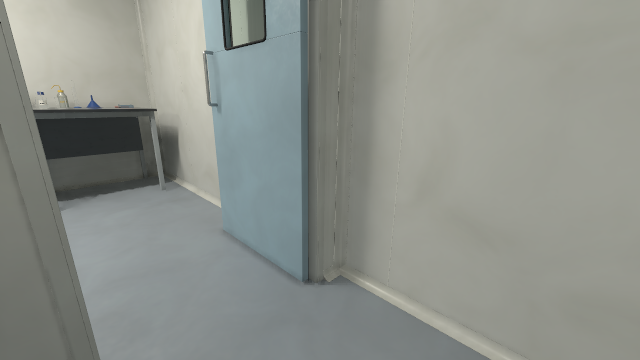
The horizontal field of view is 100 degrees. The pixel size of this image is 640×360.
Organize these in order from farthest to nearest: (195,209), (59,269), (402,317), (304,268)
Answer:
(195,209) > (304,268) > (402,317) > (59,269)

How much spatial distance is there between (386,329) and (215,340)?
703mm

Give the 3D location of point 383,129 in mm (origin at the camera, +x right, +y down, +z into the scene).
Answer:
(281, -224, 1203)

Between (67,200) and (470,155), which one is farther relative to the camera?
(67,200)

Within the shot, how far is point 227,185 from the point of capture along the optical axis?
5.994 feet

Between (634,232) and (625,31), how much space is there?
52.3cm

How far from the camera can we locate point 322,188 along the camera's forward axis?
132.0 cm

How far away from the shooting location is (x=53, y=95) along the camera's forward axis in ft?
8.811

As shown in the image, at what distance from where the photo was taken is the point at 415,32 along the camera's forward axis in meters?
1.030

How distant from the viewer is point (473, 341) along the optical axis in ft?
3.552

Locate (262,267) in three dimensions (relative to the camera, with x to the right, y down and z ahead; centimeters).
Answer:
(-33.3, 50.6, 157.2)

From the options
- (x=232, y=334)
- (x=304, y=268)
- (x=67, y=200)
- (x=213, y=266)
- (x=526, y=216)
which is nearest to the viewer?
(x=526, y=216)

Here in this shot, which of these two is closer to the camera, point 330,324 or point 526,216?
point 526,216

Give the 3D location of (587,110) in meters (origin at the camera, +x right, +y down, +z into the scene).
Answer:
(0.740, -0.192, 0.751)

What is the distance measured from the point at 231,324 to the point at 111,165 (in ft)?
9.609

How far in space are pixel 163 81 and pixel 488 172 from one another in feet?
10.625

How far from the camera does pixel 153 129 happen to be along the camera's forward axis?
2727 millimetres

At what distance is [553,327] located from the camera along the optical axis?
90.2cm

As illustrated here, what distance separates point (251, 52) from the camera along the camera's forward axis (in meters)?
1.362

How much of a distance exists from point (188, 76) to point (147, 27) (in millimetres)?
1122

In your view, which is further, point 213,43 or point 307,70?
point 213,43

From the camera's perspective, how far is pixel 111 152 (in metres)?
3.034

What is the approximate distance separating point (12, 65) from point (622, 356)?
1.707 m
